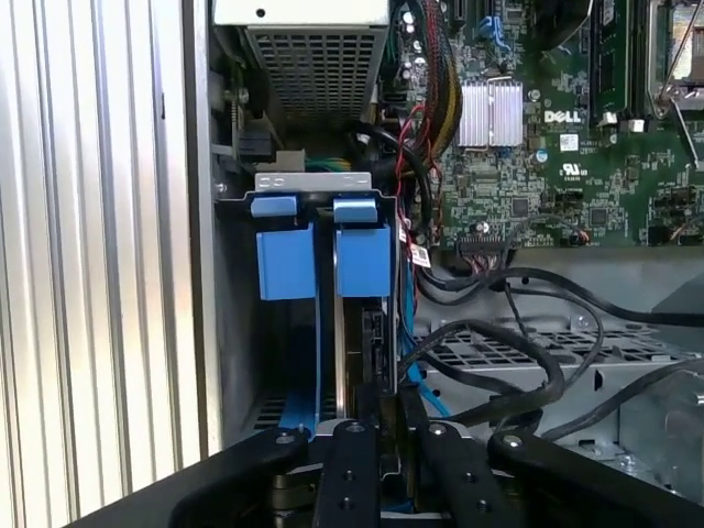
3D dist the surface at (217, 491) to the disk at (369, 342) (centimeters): 9.7
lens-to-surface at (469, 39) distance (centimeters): 29.8
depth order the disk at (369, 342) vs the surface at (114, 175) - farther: surface at (114, 175)
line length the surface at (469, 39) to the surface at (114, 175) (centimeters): 26.9
